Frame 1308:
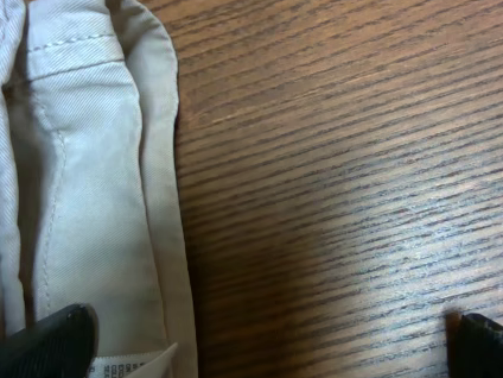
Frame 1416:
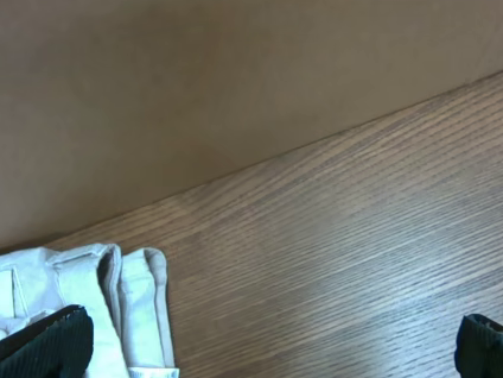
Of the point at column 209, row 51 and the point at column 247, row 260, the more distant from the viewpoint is the point at column 247, row 260.
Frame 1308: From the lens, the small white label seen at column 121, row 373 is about 4.1 inches away.
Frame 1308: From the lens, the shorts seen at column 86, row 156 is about 4.5 inches away.
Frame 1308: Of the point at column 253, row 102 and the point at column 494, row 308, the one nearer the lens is the point at column 494, row 308.
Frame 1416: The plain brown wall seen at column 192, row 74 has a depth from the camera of 9.2 inches.
